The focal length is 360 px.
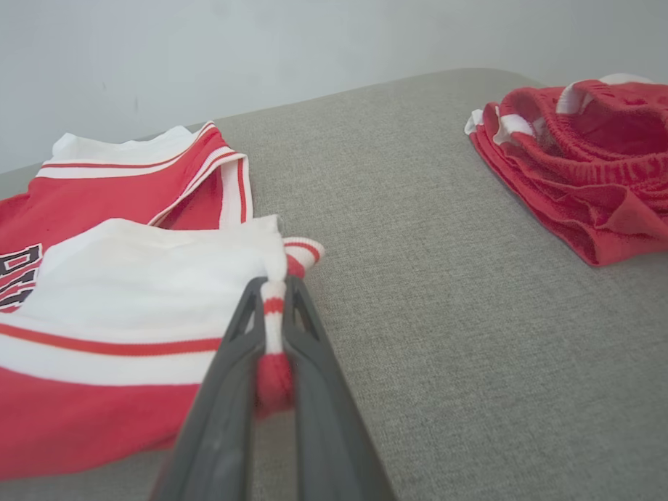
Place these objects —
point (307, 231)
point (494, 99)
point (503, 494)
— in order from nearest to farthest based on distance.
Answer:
point (503, 494)
point (307, 231)
point (494, 99)

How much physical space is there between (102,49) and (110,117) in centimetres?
9.5

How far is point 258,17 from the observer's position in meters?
0.504

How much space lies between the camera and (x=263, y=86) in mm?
556

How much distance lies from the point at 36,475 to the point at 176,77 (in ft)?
1.798

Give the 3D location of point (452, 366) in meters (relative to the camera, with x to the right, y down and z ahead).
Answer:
(0.048, 0.047, 0.147)

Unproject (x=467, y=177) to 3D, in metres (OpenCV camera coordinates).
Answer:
(0.083, -0.046, 0.240)

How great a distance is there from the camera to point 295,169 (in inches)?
10.27

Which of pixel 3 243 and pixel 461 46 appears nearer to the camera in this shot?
pixel 3 243

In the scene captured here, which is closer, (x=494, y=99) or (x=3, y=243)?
(x=3, y=243)

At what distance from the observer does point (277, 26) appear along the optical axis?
1.691ft

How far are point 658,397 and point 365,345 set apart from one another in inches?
4.29

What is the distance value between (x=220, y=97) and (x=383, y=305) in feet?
1.659

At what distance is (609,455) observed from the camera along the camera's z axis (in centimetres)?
12.4

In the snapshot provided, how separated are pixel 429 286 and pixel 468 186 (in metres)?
0.088

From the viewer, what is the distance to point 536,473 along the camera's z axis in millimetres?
121

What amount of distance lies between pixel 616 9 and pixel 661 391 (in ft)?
2.312

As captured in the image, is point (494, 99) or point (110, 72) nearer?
point (494, 99)

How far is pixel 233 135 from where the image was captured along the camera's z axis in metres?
0.328

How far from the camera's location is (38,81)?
476mm

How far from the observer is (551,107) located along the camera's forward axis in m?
0.235

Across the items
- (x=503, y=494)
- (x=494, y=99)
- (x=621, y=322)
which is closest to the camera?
(x=503, y=494)

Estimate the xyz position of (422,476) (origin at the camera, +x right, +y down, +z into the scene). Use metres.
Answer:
(0.031, 0.078, 0.120)
